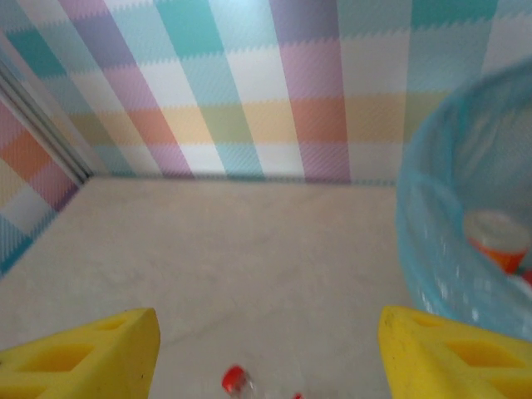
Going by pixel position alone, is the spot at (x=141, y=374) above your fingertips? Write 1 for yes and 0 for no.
0.
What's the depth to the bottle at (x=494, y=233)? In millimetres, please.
Around 303 mm.
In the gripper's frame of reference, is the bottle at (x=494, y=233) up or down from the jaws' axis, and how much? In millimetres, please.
88 mm down.
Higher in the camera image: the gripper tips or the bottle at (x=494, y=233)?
The bottle at (x=494, y=233).
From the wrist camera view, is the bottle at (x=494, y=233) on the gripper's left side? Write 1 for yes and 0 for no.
0
